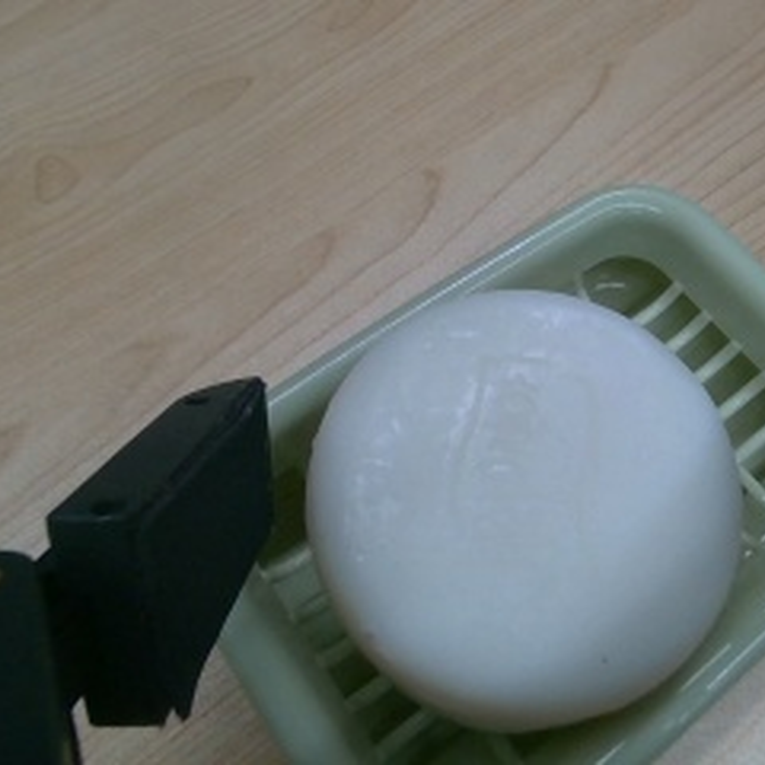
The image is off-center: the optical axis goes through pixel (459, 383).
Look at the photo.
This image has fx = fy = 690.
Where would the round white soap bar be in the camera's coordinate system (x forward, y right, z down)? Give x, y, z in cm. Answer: (9.6, 0.9, 1.4)
